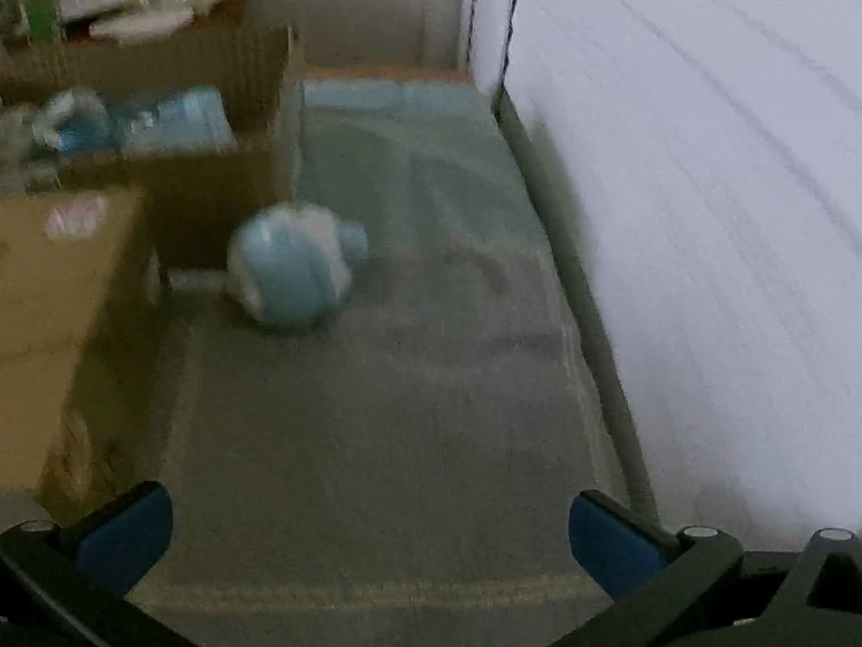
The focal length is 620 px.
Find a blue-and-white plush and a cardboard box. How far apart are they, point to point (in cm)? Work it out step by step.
Blue-and-white plush: pixel (294, 257), depth ≈ 21.4 cm
Cardboard box: pixel (4, 369), depth ≈ 14.9 cm
Offset across the image ≈ 8.3 cm
Depth offset = 21.4 - 14.9 = 6.5 cm
Distance = √(offset across the image² + depth offset²) = √(8.3² + 6.5²) = 10.5 cm
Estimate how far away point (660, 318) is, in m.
0.21
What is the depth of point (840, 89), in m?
0.10
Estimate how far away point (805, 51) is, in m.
0.11
